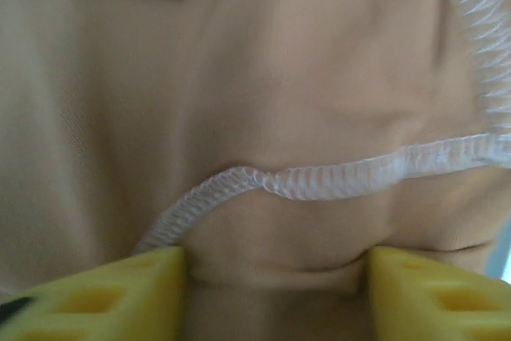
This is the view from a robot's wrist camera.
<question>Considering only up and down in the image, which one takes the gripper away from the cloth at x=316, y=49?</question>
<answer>down</answer>
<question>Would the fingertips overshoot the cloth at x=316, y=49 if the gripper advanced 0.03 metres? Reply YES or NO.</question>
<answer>YES</answer>
